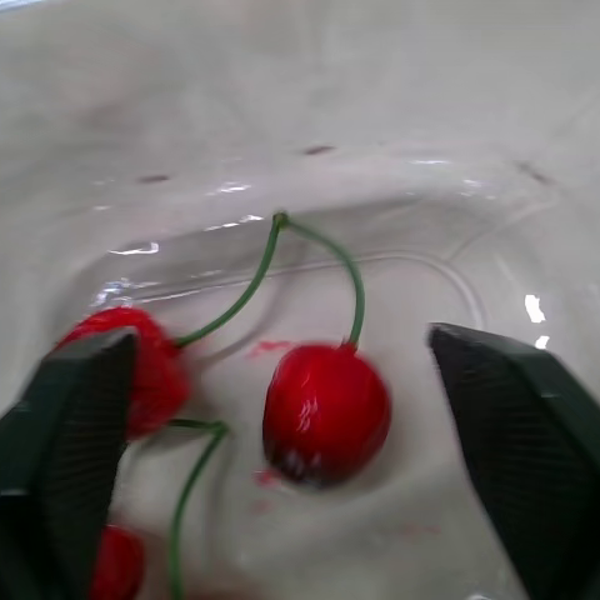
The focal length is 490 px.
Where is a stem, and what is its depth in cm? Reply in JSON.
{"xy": [220, 430], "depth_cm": 11.8}
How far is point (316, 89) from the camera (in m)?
0.13
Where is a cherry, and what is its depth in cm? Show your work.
Pixel: (329, 405)
Edges: (326, 344), (326, 485)
Span in the image = 485 - 344 = 141 px
Actual span: about 2.8 cm
Depth = focal length * actual span / span in the image = 490 * 2.8 / 141 = 9.7 cm
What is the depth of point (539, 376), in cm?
7.1
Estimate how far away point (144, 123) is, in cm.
13.1
